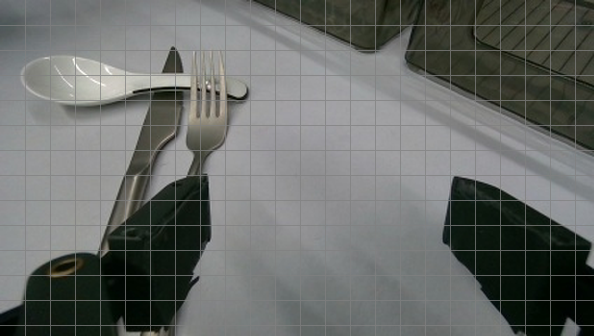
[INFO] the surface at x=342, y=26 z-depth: 21.5 centimeters
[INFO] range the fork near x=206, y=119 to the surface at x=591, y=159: 20.4 centimeters
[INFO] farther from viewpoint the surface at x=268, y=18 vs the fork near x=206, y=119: The surface at x=268, y=18
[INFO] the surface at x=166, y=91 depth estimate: 19.6 centimeters
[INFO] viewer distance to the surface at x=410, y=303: 11.6 centimeters
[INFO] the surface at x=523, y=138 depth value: 16.2 centimeters
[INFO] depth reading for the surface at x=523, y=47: 21.0 centimeters
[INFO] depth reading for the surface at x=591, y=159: 15.2 centimeters
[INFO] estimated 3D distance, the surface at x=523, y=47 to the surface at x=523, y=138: 9.0 centimeters
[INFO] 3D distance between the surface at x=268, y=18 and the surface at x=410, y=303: 23.1 centimeters
